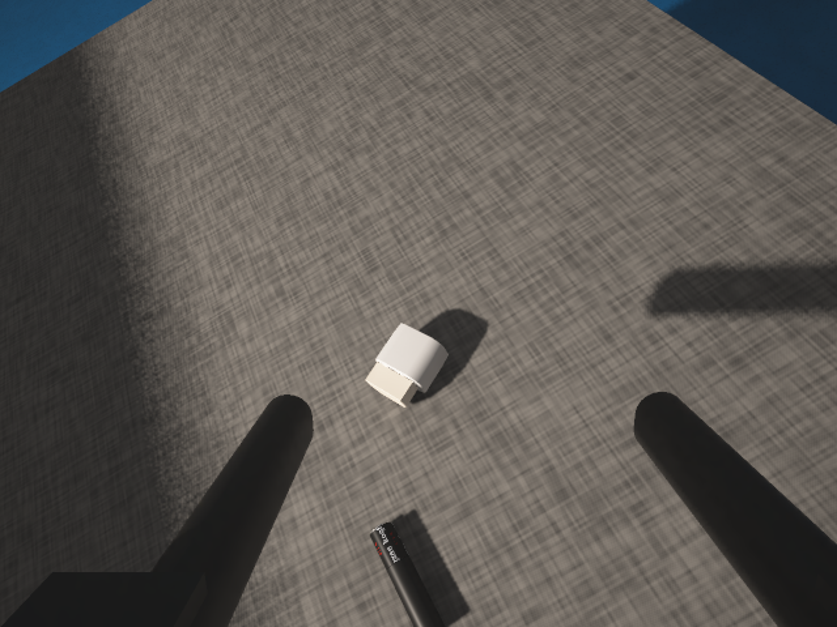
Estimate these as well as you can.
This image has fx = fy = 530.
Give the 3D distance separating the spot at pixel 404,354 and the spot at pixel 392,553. ~3.2 inches
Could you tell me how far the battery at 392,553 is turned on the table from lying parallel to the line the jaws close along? ~59 deg
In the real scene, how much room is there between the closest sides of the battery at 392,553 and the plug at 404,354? ~1.9 inches
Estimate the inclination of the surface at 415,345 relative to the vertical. ~89 deg
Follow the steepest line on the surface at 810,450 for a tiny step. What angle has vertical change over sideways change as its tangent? ~0 deg
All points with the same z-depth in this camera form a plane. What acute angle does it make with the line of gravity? ~59 deg
